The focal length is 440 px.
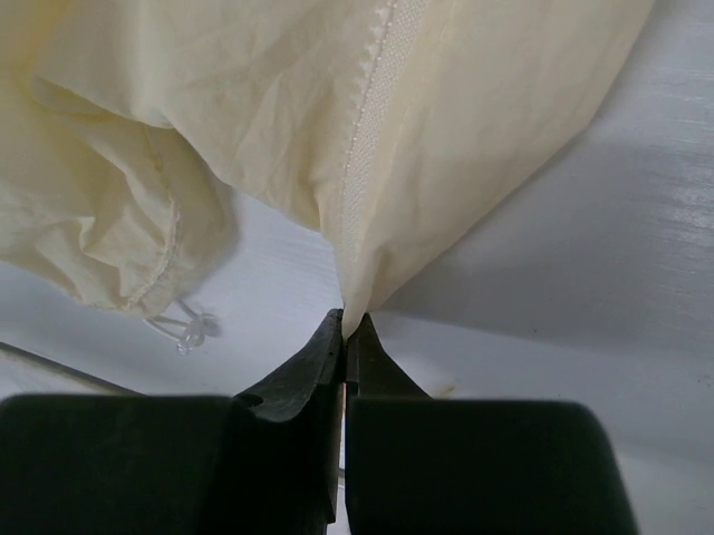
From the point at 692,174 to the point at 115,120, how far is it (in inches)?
5.75

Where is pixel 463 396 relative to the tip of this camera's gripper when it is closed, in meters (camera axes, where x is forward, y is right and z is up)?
(0.011, 0.041, -0.029)

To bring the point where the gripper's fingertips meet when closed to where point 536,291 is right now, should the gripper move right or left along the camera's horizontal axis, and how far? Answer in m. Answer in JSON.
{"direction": "right", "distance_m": 0.055}

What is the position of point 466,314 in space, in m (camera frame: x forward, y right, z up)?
(0.140, 0.032, -0.016)

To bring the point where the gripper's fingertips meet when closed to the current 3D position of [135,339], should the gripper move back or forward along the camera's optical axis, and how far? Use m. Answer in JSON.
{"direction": "forward", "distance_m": 0.080}

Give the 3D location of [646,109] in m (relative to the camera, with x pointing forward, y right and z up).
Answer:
(0.092, 0.060, 0.033)

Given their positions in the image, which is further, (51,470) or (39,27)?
(39,27)

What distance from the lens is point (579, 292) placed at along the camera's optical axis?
0.397 ft

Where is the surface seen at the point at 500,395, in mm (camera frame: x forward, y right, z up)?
(154, 47, -46)

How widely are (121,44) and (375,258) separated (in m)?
0.083

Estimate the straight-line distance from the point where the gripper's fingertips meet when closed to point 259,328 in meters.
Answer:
0.053

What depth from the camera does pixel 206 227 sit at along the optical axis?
14.8cm

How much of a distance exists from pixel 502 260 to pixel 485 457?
100 mm

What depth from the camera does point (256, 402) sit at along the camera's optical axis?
0.071 metres

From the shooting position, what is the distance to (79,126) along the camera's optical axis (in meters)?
0.117

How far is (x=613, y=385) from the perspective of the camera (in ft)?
0.440

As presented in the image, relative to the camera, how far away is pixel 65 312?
243 millimetres

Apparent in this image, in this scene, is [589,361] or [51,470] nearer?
[51,470]

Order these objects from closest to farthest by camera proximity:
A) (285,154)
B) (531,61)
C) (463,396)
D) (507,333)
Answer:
1. (531,61)
2. (285,154)
3. (507,333)
4. (463,396)

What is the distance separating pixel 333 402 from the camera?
74 mm

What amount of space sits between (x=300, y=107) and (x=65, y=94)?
62 millimetres

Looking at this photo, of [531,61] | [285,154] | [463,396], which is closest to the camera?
[531,61]

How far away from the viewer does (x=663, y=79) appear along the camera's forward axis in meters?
0.088

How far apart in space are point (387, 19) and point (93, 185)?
98mm

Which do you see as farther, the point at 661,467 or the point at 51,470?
the point at 661,467

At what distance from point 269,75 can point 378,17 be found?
0.098 ft

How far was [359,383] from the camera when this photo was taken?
0.275 feet
